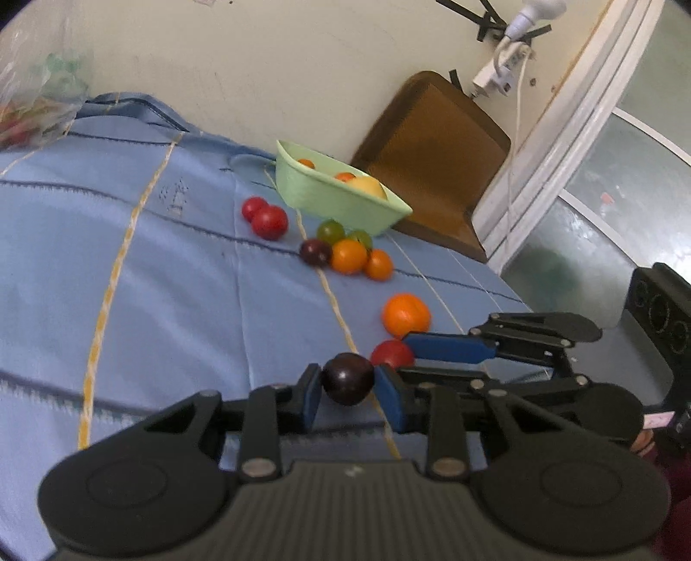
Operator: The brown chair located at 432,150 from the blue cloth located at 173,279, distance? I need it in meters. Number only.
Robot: 0.532
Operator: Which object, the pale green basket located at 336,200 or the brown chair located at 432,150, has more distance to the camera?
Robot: brown chair
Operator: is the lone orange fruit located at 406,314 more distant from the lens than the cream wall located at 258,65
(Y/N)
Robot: N.
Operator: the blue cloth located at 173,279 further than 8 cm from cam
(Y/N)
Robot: Y.
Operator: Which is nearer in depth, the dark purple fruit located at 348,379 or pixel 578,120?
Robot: dark purple fruit located at 348,379
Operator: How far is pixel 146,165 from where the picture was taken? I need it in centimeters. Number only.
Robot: 25.3
